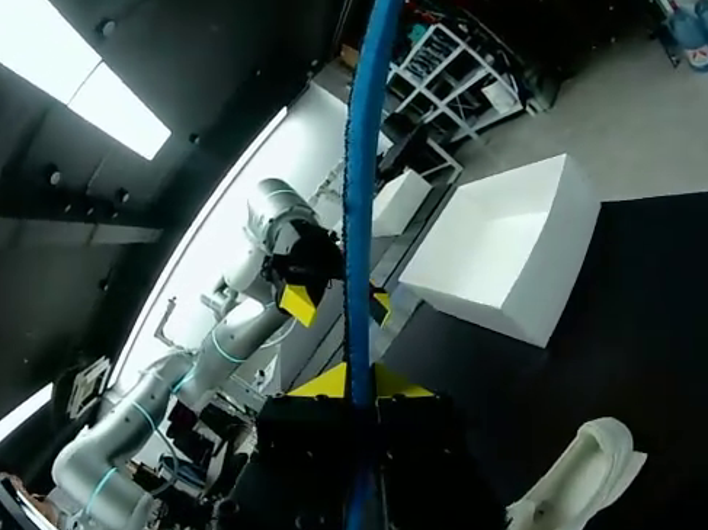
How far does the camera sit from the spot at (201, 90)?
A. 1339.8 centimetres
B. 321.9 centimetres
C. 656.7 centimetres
B.

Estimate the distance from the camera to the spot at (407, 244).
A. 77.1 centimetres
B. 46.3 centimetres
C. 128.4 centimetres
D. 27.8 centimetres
C.

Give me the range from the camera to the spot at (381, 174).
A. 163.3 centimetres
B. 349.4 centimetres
B.

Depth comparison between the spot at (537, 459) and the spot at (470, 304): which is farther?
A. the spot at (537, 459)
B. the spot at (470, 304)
B.

